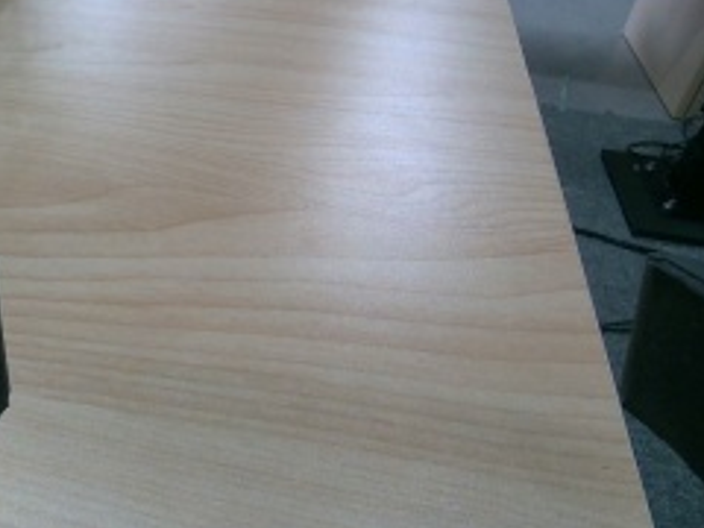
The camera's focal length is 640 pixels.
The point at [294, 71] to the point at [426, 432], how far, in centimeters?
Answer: Somewhere around 18.1 centimeters.
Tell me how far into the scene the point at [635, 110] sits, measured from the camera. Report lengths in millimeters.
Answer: The depth is 1721 millimeters.
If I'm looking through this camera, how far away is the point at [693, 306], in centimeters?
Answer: About 8.4 centimeters from the camera.
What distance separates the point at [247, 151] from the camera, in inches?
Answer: Depth: 9.0 inches.
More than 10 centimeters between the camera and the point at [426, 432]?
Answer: yes
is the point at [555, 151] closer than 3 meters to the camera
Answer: yes
